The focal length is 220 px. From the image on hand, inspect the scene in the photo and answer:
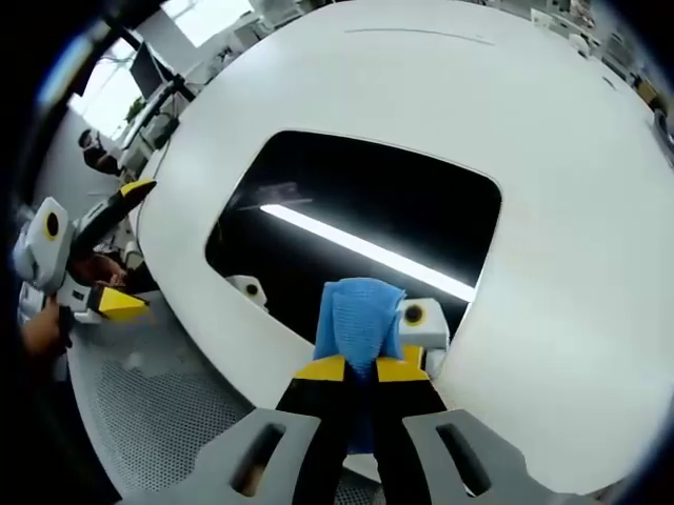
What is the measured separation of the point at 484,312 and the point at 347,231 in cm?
10.8

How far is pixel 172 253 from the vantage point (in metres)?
0.221

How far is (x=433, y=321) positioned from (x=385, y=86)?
243 millimetres

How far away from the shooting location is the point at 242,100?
0.921 feet

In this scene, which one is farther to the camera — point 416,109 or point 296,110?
point 296,110

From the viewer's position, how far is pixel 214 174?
0.763 ft

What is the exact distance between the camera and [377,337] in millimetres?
103

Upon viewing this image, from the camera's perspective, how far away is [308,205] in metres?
0.169

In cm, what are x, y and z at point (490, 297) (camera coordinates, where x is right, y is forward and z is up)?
(8.9, 12.2, -2.6)

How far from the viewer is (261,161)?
201 millimetres

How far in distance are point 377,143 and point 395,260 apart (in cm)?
10.1

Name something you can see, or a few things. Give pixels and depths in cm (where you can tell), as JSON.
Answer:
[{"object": "bright bar", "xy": [369, 250], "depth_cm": 14.6}, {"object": "perforated grey floor mat", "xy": [158, 400]}, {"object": "mirror", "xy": [358, 216]}, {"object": "cleaning cloth", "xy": [356, 318], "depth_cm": 10.6}]

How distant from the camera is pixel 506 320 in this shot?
11.5 centimetres

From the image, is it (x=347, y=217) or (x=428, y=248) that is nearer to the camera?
(x=428, y=248)

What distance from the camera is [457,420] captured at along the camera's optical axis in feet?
0.162

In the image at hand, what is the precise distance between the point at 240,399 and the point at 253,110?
36.1 cm

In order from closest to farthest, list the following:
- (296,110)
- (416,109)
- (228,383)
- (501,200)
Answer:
(501,200) → (228,383) → (416,109) → (296,110)

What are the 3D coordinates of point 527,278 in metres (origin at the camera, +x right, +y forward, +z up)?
(0.120, 0.117, -0.014)
